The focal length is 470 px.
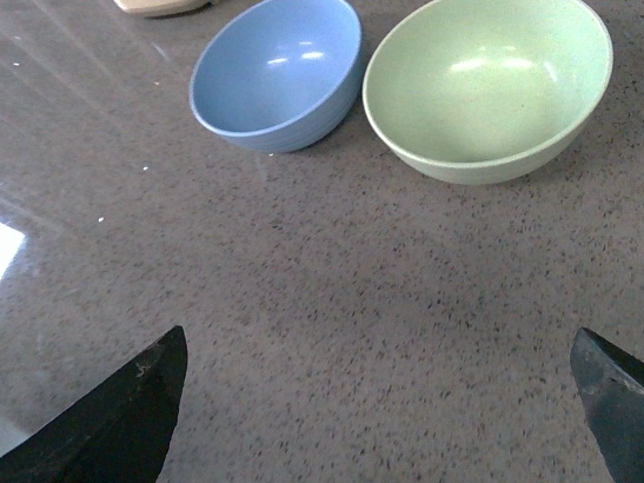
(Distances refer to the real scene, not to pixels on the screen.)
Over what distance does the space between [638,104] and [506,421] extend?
20.3 centimetres

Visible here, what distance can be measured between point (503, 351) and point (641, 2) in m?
0.254

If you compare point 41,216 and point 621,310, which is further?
point 41,216

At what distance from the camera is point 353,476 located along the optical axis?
249mm

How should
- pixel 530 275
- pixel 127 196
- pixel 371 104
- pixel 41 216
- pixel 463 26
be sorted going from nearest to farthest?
pixel 530 275, pixel 371 104, pixel 463 26, pixel 127 196, pixel 41 216

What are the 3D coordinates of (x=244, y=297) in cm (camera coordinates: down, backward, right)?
(3.8, -32.2, -5.3)

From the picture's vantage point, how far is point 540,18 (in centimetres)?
27.5

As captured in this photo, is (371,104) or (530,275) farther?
(371,104)

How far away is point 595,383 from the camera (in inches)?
3.58

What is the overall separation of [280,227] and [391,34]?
0.487 feet

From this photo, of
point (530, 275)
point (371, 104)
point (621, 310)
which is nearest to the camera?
point (621, 310)

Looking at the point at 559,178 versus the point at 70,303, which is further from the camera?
the point at 70,303

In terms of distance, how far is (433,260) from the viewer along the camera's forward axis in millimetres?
282

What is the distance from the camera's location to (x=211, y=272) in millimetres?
341

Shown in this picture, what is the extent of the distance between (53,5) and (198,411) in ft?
2.020

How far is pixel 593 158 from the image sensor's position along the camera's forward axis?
0.892 feet

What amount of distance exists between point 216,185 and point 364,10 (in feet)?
0.654

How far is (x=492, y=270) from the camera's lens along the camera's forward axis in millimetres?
267

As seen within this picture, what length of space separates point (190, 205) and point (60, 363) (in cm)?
15.4

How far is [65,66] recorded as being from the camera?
550 millimetres

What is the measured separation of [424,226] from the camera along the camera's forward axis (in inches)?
11.59

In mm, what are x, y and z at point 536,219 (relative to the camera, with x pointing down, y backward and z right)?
(-13, -269, 125)

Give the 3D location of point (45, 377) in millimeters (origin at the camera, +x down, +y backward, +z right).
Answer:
(103, -358, -210)
